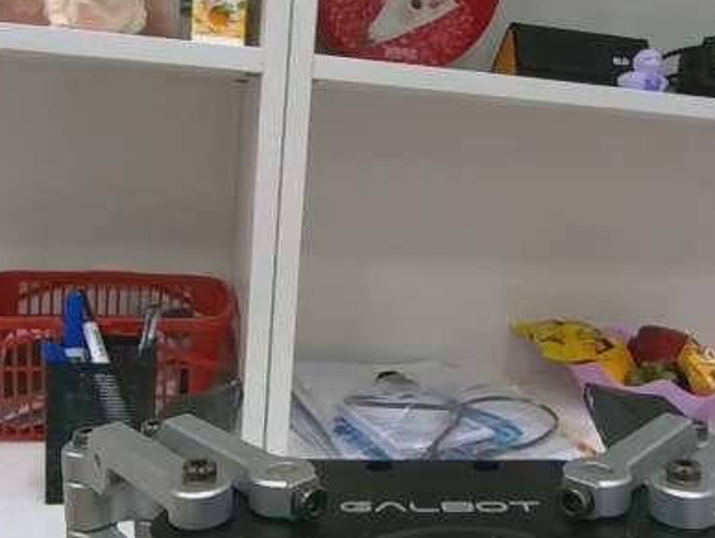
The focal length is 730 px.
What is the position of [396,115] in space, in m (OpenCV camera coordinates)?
(0.044, -0.175, 0.813)

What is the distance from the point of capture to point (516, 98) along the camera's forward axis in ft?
1.962

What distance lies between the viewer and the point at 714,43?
2.350 feet

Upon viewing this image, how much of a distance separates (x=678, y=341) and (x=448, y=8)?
1.533 feet

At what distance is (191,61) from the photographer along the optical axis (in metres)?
0.526

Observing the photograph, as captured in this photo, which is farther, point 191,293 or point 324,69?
point 191,293

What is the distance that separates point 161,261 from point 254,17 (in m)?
0.305

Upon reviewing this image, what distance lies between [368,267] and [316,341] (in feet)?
0.346

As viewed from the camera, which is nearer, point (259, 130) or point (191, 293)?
point (259, 130)

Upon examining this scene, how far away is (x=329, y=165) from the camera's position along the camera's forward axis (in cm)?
81.1

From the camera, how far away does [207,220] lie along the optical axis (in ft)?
2.595

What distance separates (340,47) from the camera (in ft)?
2.319

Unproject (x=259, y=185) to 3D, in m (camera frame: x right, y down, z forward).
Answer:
(-0.075, -0.065, 0.559)

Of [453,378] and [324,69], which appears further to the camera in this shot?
[453,378]

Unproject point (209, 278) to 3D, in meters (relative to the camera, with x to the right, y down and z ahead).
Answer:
(-0.158, 0.009, 0.784)

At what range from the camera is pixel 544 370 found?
0.911 meters

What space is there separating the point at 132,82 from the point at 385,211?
308 millimetres

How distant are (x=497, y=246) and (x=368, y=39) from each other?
30.6 centimetres

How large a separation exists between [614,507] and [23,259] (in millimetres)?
742

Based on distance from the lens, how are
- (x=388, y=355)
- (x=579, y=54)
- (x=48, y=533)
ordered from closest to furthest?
(x=48, y=533), (x=579, y=54), (x=388, y=355)

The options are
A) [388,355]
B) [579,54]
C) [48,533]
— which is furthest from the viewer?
[388,355]

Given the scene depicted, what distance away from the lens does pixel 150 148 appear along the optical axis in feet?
2.495

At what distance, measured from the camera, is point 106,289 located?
0.773 m
